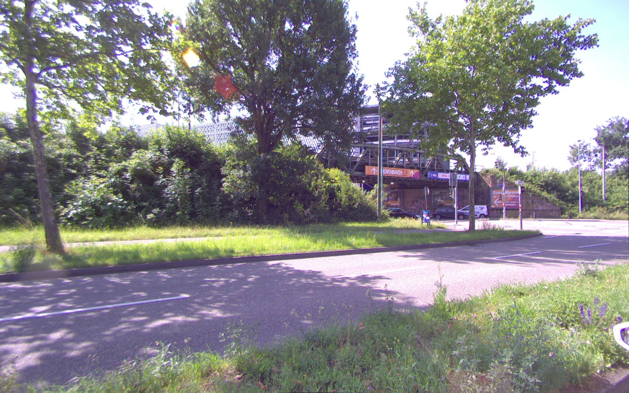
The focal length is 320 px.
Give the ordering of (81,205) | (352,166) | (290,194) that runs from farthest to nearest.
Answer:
(352,166)
(290,194)
(81,205)

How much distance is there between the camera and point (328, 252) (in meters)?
10.6

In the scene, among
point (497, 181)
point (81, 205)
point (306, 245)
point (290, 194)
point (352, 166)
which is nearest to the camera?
point (306, 245)

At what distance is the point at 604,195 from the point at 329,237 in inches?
2156

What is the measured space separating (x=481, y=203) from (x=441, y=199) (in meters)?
7.75

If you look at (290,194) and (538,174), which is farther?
(538,174)

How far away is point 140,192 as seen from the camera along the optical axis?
66.2ft

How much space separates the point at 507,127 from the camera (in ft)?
60.6

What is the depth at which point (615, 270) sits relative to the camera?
6150mm

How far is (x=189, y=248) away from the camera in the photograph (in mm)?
9374

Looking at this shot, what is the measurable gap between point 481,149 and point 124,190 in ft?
75.8

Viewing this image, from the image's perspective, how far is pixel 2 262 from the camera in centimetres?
693

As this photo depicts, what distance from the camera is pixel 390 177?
158ft

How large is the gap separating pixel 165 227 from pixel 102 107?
7.71 metres

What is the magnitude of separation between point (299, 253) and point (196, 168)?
16.0 m

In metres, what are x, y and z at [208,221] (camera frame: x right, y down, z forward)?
(-6.80, 1.37, 20.24)

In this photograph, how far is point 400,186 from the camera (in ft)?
174

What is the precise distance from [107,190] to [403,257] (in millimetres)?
17699

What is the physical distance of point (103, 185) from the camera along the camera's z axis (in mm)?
17631

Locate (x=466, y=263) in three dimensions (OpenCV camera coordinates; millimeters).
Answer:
(3959, 1629, 8508)

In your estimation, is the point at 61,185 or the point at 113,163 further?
the point at 113,163

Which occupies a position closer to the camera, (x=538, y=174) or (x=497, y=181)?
(x=497, y=181)

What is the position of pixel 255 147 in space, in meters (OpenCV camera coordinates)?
(-4.40, -3.52, 22.91)
